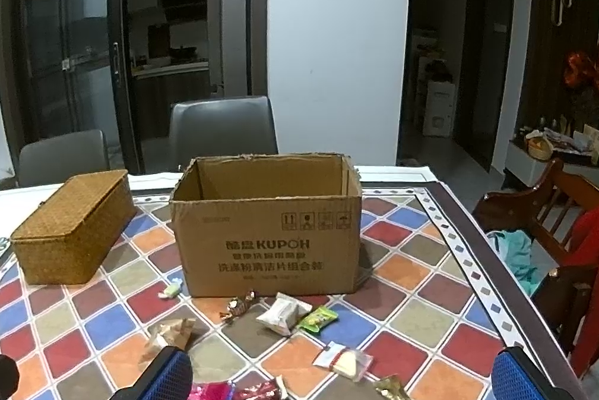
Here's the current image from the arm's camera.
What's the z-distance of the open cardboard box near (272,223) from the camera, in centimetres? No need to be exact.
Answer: 42
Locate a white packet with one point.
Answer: (284,312)
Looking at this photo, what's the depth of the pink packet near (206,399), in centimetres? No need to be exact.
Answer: 32
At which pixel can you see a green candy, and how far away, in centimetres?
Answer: (317,319), 44 centimetres
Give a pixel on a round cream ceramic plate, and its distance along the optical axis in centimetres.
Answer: round cream ceramic plate not visible
